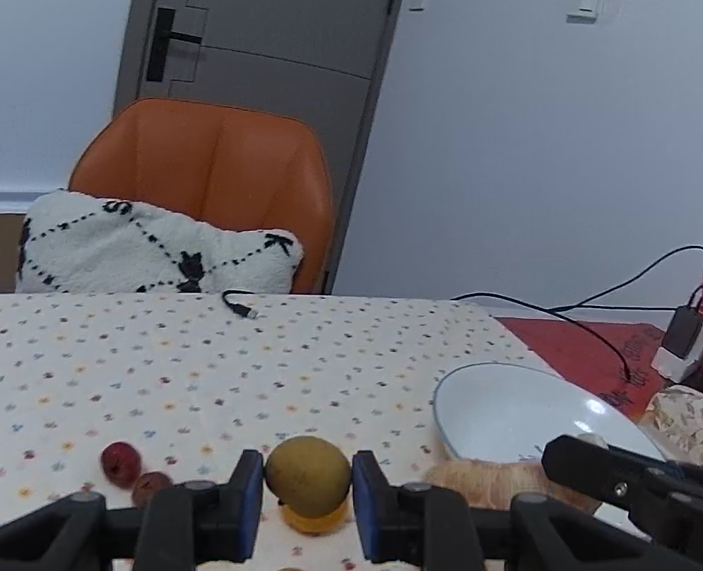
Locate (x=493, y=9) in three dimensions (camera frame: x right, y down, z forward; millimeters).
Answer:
(416, -797, 1326)

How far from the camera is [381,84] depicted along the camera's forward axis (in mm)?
1836

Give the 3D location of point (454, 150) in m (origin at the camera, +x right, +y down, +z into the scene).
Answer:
(0.304, -0.399, 1.491)

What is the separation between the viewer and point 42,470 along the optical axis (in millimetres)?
256

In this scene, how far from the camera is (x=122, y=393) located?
0.346 metres

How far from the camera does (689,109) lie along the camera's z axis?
848 millimetres

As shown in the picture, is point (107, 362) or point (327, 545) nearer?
point (327, 545)

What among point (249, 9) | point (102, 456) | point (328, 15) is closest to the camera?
point (102, 456)

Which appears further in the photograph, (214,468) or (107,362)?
(107,362)

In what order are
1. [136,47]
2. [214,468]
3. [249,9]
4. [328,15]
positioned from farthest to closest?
[328,15] > [249,9] > [136,47] > [214,468]

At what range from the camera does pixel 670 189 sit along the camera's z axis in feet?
2.967

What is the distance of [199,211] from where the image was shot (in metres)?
0.960

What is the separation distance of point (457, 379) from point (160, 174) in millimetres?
727

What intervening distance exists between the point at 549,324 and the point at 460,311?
0.151 m

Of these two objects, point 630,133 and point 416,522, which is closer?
point 416,522

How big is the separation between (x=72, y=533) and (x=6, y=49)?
66.77 inches

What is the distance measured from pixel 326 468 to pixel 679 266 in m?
0.990

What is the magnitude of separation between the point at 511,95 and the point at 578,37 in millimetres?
257

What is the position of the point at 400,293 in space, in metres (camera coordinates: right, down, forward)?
(0.159, 0.025, 1.713)

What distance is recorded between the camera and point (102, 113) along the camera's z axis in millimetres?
1464

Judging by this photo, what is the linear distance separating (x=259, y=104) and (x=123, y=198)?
0.926 metres

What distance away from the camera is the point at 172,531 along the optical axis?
7.7 centimetres

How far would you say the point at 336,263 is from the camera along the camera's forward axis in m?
2.076
